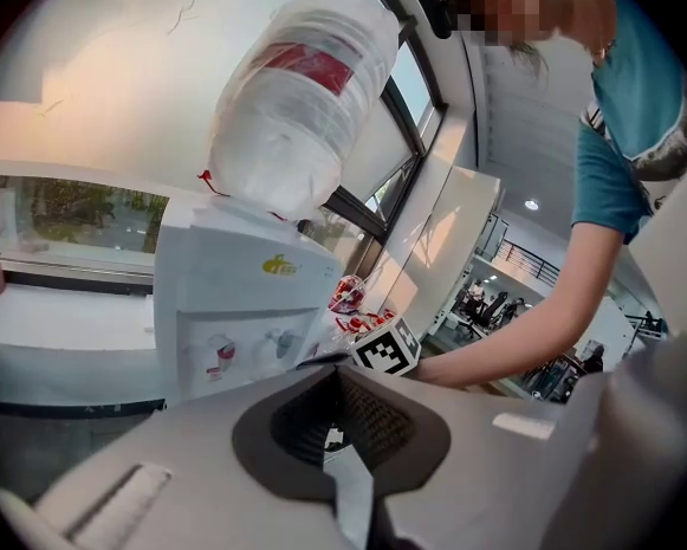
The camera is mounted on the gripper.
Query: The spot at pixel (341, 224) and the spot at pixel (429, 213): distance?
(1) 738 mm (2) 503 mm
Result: 1
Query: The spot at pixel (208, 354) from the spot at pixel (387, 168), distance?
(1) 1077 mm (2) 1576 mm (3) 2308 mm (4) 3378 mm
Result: 2
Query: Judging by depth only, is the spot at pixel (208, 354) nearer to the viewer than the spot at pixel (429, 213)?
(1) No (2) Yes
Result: 2
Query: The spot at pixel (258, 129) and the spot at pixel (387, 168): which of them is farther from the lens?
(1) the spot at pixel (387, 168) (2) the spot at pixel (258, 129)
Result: 1
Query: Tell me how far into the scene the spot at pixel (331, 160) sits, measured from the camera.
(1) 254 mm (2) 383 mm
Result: 1
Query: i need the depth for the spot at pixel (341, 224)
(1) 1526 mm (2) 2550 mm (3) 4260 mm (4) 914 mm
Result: 1
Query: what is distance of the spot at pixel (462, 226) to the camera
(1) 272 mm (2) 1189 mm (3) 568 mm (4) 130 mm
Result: 2
